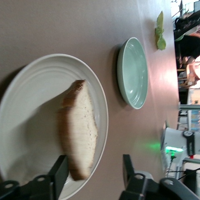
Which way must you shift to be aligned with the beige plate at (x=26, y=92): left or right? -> Left.
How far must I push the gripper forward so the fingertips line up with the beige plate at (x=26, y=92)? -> 33mm.
